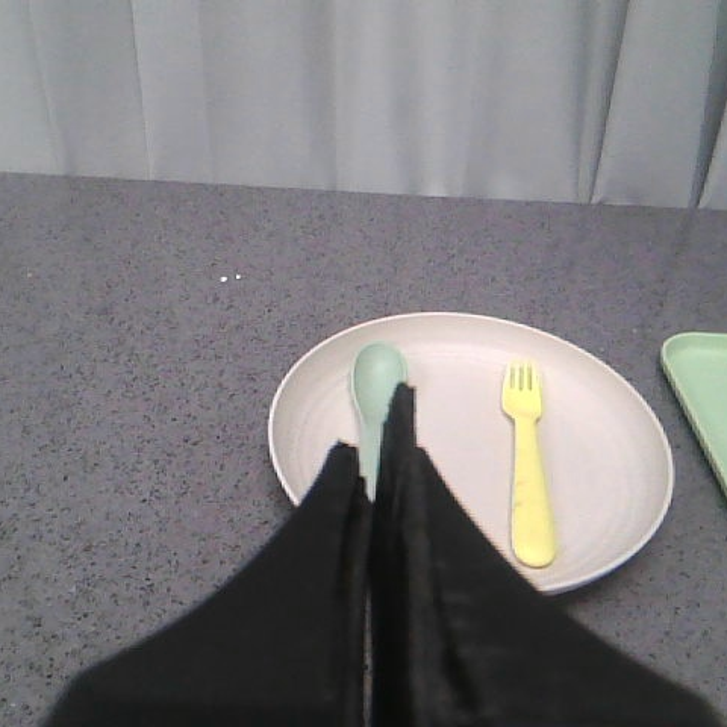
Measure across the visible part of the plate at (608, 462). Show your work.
Physical size ≈ 22.3 cm
Edges: (289, 370), (667, 505)
Size in the image = sqrt((667 - 289)^2 + (505 - 370)^2) = 401 px
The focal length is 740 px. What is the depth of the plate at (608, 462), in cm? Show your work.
Depth = focal length * physical size / size in the image = 740 * 22.3 / 401 = 41.2 cm
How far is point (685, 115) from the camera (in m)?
0.697
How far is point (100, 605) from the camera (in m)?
0.351
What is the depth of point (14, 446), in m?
0.432
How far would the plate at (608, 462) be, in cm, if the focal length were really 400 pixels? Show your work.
Depth = focal length * physical size / size in the image = 400 * 22.3 / 401 = 22.2 cm
